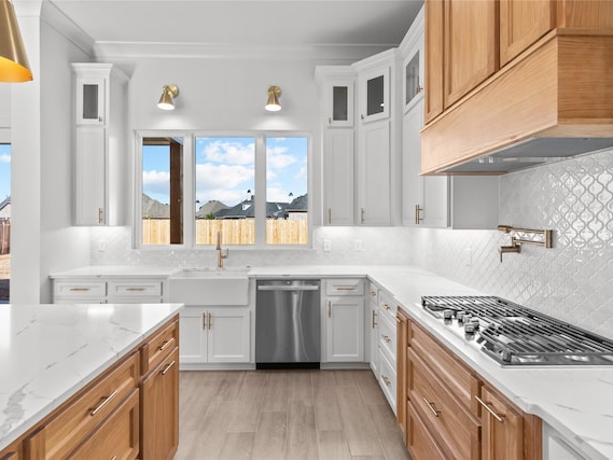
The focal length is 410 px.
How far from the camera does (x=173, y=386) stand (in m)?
2.10

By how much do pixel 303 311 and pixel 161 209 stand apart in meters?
1.86

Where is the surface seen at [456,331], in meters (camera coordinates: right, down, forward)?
(0.60, 0.41, 1.66)

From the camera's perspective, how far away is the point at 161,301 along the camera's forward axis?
362 centimetres

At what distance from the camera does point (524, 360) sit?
1288mm

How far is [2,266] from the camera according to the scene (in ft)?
12.4

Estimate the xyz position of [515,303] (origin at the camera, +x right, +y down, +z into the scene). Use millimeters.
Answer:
(1124, 394, 2213)

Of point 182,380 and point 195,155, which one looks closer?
point 182,380

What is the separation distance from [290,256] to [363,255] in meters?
0.76

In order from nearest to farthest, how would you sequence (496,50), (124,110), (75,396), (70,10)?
(75,396) → (496,50) → (70,10) → (124,110)

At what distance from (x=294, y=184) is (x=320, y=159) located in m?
0.37

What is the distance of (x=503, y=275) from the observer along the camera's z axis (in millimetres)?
2351

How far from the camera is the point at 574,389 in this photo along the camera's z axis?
3.63 feet

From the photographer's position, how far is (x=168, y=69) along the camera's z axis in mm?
4117

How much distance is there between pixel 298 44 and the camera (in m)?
4.03

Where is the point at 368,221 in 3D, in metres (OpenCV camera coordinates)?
(0.57, -0.08, 3.72)

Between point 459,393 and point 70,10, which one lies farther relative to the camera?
point 70,10

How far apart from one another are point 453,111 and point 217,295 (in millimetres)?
2539

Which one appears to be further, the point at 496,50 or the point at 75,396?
the point at 496,50

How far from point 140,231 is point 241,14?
7.50 feet

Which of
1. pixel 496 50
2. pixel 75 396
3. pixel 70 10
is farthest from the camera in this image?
pixel 70 10

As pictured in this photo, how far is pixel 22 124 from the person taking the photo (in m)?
3.32

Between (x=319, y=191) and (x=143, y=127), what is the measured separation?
1900 millimetres
